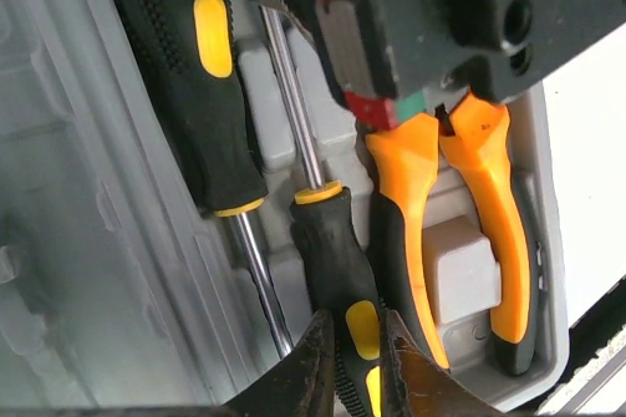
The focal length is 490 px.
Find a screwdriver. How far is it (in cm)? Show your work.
Location: (340, 276)
Edge pixels: (294, 224), (350, 209)
Size in pixels = √((350 − 294)² + (224 − 209)²) = 58 px
Real size ≈ 1.7 cm
Distance from the camera = focal length × real size / size in pixels = 490 × 1.7 / 58 = 14.4 cm
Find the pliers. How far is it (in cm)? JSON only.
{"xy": [469, 136], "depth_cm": 14.8}
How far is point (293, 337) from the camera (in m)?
0.15
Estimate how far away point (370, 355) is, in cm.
14.6
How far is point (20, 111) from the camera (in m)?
0.12
